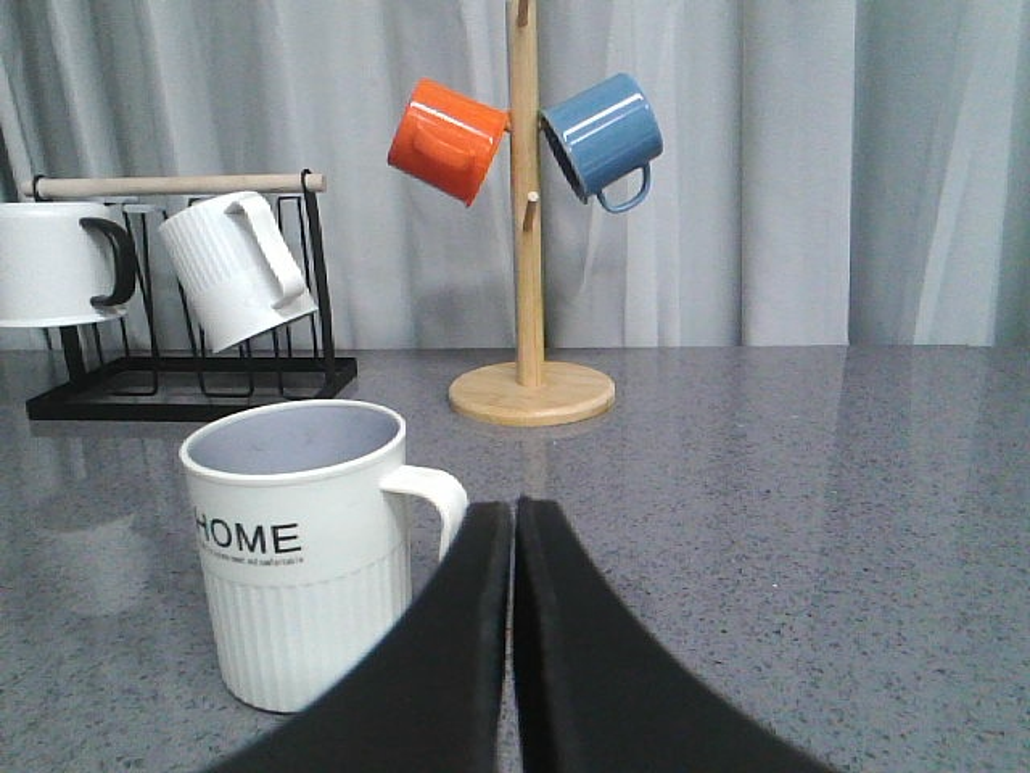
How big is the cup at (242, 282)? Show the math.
Actual size ~ 9.5 cm
Endpoints: (206, 200), (264, 330)
Size in pixels = sqrt((264 - 206)**2 + (330 - 200)**2) = 142 px
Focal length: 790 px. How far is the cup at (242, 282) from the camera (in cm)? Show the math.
Depth = focal length * actual size / size in pixels = 790 * 9.5 / 142 = 52.9 cm
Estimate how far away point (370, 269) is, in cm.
79.1
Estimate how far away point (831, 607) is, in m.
0.350
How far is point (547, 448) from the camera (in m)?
0.533
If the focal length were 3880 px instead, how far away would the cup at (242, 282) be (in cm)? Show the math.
Depth = focal length * actual size / size in pixels = 3880 * 9.5 / 142 = 259.6 cm
